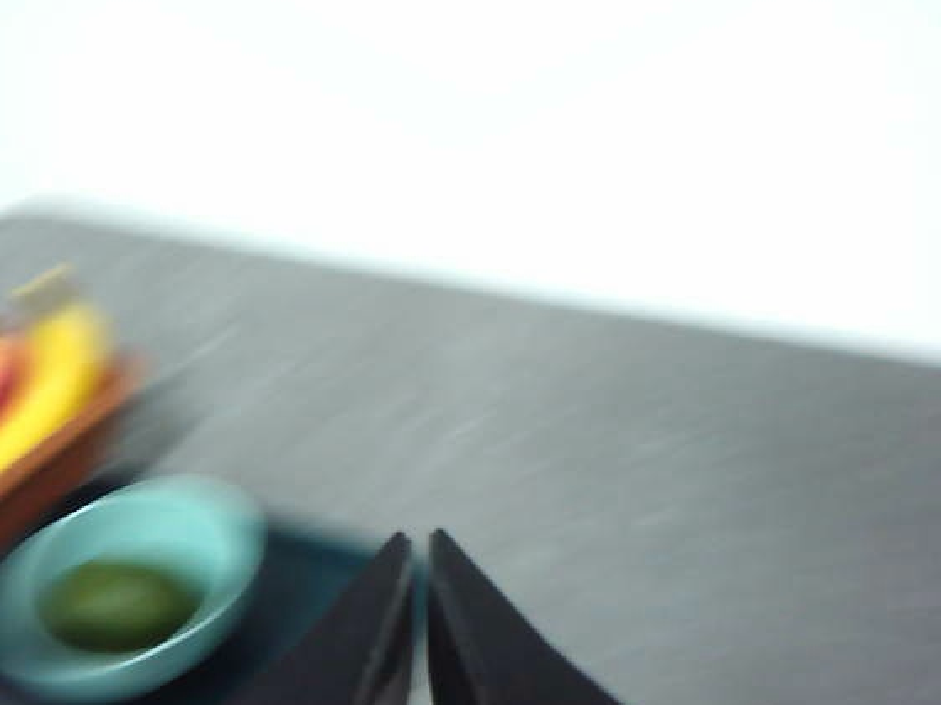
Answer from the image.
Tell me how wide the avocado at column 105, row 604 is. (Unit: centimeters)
4.6 centimeters.

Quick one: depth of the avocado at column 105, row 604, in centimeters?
38.9 centimeters.

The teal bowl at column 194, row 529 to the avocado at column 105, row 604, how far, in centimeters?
6.4 centimeters.

